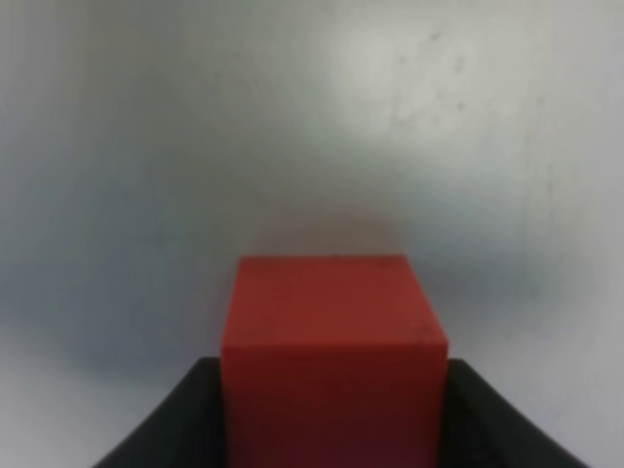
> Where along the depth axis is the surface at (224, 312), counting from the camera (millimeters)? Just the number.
164
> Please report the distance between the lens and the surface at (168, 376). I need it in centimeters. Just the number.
17.1
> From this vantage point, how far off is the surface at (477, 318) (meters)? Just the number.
0.168
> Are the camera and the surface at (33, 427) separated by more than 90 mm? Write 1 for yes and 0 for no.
1
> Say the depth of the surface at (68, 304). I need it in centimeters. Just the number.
16.1
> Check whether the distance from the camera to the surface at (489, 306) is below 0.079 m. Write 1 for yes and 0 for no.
0
